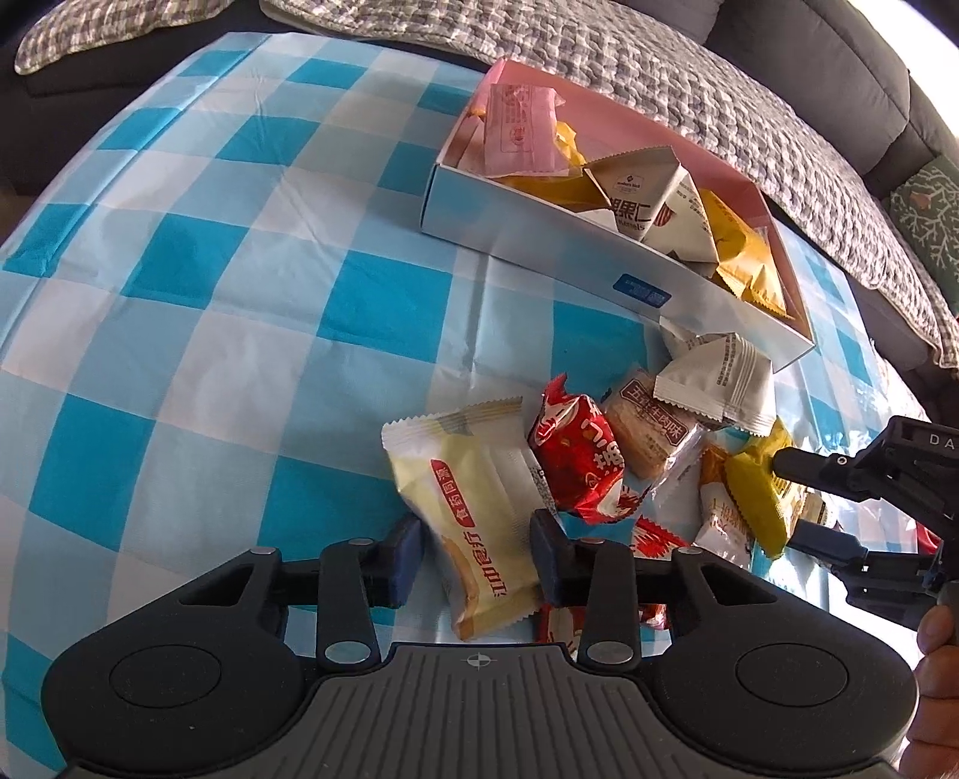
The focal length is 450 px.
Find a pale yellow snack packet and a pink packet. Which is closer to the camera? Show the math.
Pale yellow snack packet: pixel (467, 471), depth ≈ 14.5 cm
Pink packet: pixel (521, 112), depth ≈ 19.5 cm
Comparison: 14.5 < 19.5
Closer to the camera: pale yellow snack packet
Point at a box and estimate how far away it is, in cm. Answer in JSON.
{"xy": [467, 209], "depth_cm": 20.7}
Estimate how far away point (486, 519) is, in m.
0.138
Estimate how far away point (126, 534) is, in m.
0.127
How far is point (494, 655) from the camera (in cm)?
6.0
